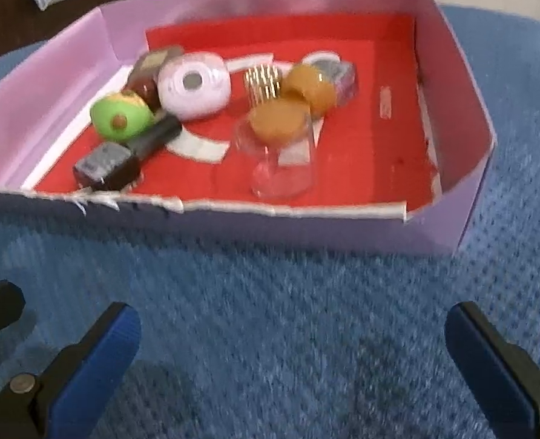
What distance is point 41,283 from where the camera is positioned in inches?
7.02

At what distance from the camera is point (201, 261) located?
175mm

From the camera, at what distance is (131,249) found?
186mm

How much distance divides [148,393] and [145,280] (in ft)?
0.19

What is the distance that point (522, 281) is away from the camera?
0.457 feet

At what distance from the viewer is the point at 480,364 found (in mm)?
81

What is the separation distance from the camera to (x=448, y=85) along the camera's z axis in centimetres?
16.7

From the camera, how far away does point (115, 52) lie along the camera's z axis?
346 millimetres

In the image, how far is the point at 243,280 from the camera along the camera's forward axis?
6.52 inches

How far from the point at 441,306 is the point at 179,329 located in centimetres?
11.2

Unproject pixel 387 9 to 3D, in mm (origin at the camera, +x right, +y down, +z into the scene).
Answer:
(96, -173, 261)

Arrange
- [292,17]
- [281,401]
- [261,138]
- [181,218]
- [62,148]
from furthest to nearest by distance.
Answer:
[292,17] > [62,148] > [261,138] > [181,218] > [281,401]

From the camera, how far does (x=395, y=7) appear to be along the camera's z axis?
0.26 meters

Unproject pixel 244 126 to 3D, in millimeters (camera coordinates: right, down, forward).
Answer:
(-17, -61, 240)

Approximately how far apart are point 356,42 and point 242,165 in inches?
6.48

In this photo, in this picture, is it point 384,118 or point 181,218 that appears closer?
point 181,218

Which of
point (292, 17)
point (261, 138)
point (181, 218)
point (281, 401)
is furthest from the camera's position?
point (292, 17)

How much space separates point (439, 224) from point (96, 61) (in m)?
0.35

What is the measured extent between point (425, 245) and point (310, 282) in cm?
5.2

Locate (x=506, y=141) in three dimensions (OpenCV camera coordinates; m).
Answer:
(0.150, -0.048, 0.198)

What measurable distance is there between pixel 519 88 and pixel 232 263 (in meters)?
0.26

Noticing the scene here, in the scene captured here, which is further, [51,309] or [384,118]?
[384,118]
